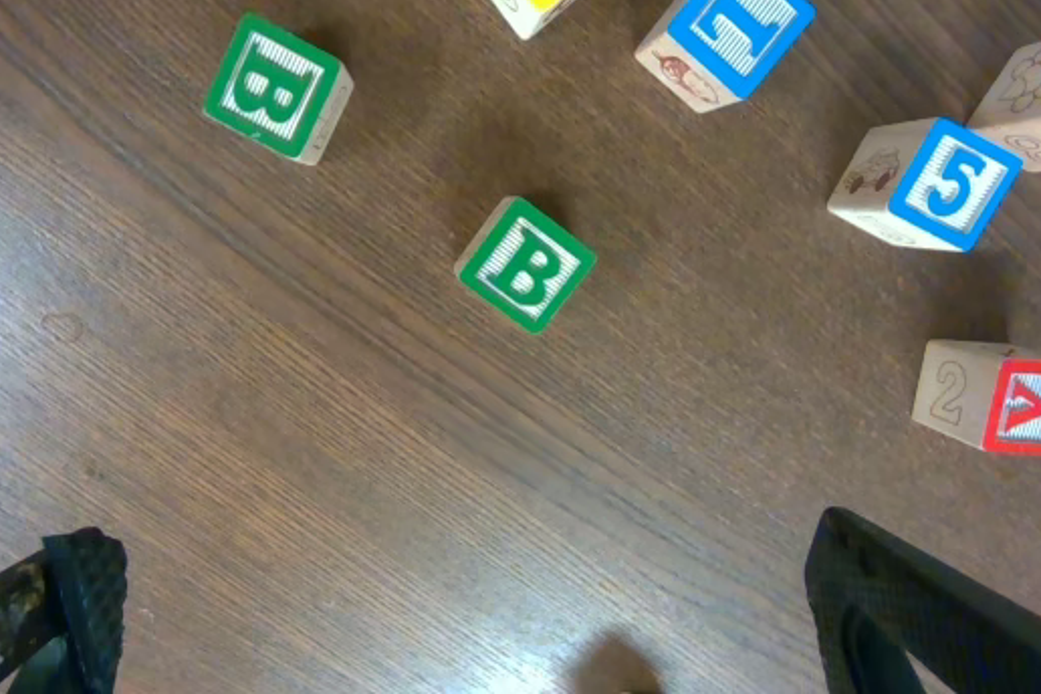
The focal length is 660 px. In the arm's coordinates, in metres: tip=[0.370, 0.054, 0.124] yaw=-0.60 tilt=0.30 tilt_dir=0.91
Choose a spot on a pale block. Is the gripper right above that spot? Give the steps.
Pale block: pixel (1035, 107)
Where the gripper would land: (436, 366)
Error right in the picture ≈ 0.177 m
Error up in the picture ≈ 0.085 m
Picture right, in the arm's axes = (cos(yaw), sin(yaw)) = (cos(-0.60), sin(-0.60)) = (0.825, -0.565)
Picture up, in the arm's axes = (-sin(yaw), cos(yaw)) = (0.565, 0.825)
Move = error right * picture right + error up * picture up = 0.177 * (0.825, -0.565) + 0.085 * (0.565, 0.825) = (0.194, -0.030) m
New position = tip + move = (0.370, 0.054) + (0.194, -0.030) = (0.564, 0.024) m
Distance to move = sqrt(0.194^2 + (-0.030)^2) = 0.196 m
Lined up (within 0.02 m)? 0.196 >= 0.02, so no
